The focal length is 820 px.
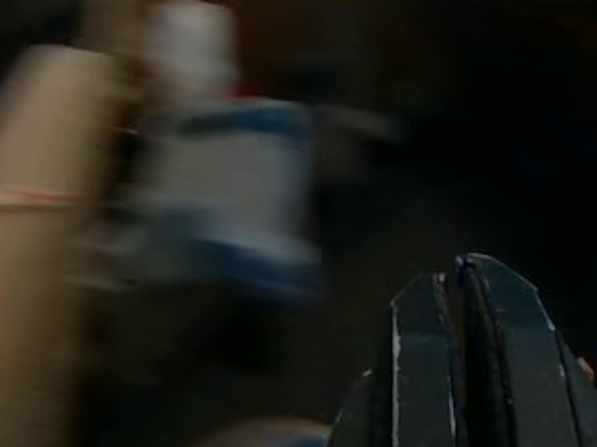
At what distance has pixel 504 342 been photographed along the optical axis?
0.266 ft

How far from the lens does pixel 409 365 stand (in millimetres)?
83

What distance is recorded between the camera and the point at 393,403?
0.262 ft

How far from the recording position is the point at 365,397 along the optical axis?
8.5cm

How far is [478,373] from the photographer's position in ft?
0.265

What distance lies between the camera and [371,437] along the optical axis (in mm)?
79

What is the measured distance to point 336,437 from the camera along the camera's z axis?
0.274 feet

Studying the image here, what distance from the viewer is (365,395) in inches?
3.33
